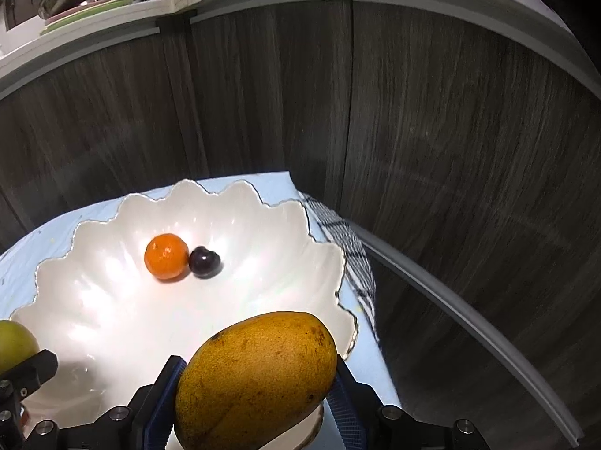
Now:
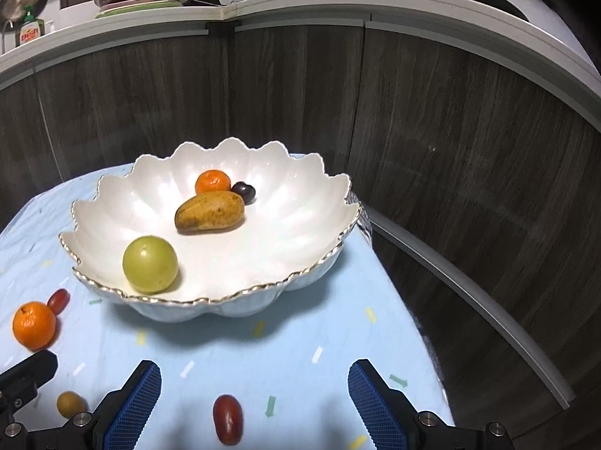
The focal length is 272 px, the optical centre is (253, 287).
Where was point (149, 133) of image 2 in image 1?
[109, 160]
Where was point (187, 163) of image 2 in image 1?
[135, 224]
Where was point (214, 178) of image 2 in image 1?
[164, 250]
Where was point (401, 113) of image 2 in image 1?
[412, 118]
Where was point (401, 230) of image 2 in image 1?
[412, 264]
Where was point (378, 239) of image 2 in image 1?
[382, 274]
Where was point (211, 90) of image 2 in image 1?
[174, 97]
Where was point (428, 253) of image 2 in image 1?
[444, 293]
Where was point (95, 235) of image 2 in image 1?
hidden
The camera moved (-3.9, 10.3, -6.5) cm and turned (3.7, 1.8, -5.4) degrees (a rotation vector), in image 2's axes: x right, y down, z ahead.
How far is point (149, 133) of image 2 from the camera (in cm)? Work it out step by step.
Match in image 1: (109, 160)
Lens distortion: too large to triangulate
Estimated depth ≈ 52.1 cm
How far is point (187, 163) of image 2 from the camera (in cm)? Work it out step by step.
Match in image 1: (135, 224)
Lens distortion: too large to triangulate
Estimated depth ≈ 33.0 cm
